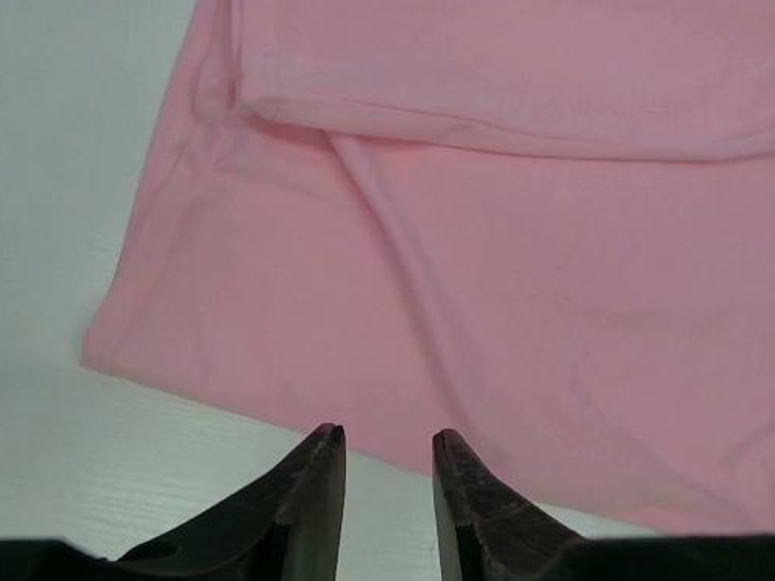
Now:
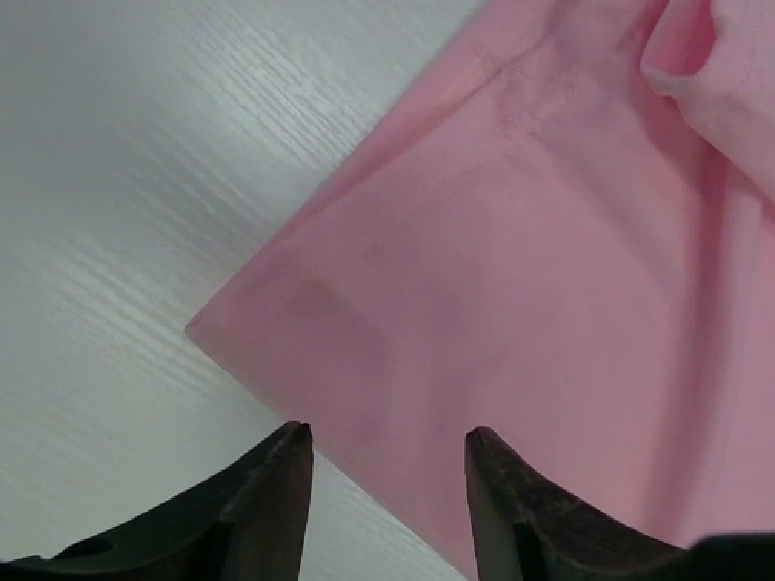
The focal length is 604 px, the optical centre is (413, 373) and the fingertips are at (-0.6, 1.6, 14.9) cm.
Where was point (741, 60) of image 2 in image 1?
[262, 79]
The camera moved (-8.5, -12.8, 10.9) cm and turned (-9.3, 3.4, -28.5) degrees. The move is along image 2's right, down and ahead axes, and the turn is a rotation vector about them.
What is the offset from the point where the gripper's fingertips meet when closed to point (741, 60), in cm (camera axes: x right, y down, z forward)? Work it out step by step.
Same point in image 1: (262, 79)
Lens distortion: small
Without the rotation = (262, 79) rotated by (9.3, -3.4, 28.5) degrees = (411, -106)
Parallax in x = 411 − 741 = -330 px
Pixels from centre = 411 − 413 = -2 px
Depth = (focal length × move right − pixels from centre × move ahead) ÷ parallax = (604 × (-8.5) − (-2) × 10.9) ÷ (-330) = (-5134 − (-21.8)) ÷ (-330) = -5112.2 ÷ (-330) = 15.5 cm
Right of the camera ≈ 8.6 cm
Down from the camera ≈ -8.1 cm
Offset = (right, down, depth) − fingertips = (8.6, -8.1, 15.5) − (-0.6, 1.6, 14.9) = (9.2, -9.7, 0.6) cm
If I closed now, would that point be between the fingertips? no
